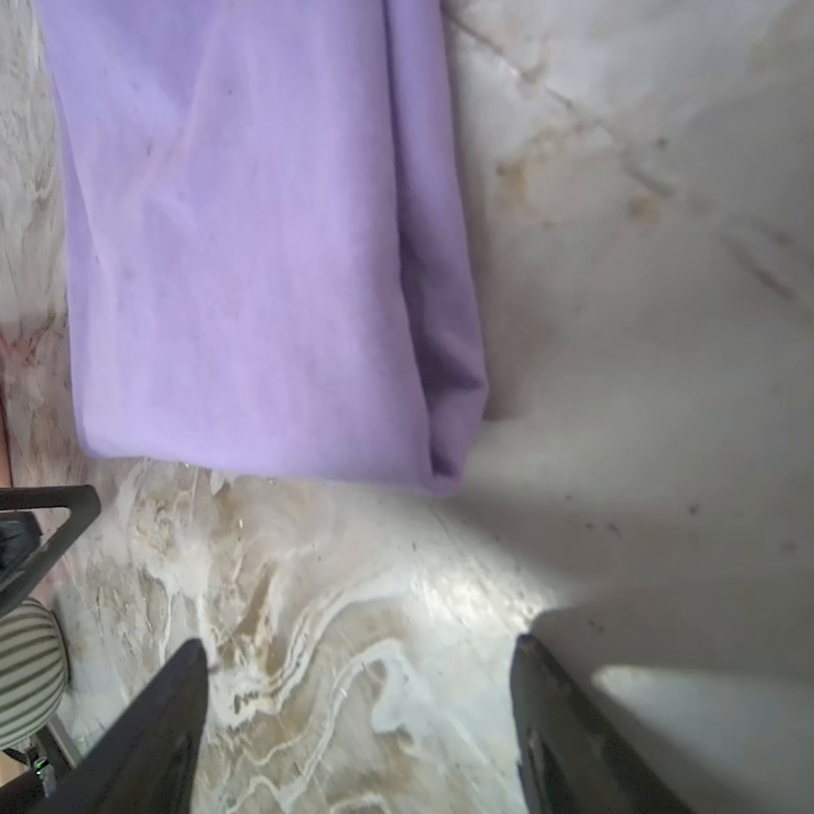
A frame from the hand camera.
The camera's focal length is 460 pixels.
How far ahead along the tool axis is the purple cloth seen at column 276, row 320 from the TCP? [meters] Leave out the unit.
0.035

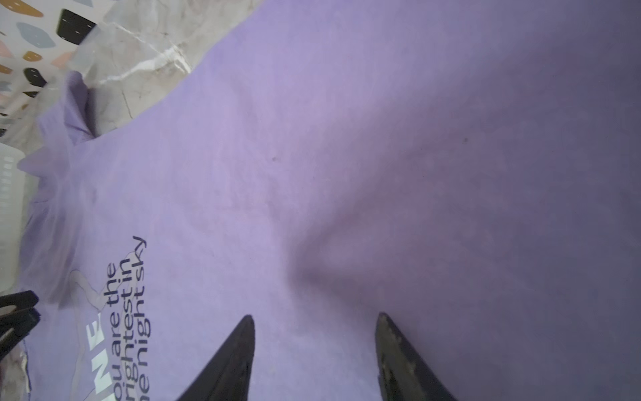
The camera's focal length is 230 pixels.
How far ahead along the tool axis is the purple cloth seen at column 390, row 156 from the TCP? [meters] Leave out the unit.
0.036

